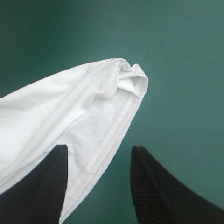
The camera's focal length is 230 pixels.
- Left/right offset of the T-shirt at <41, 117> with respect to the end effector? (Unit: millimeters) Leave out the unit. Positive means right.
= -85
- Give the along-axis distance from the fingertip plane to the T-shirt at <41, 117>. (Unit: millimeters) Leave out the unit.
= 217
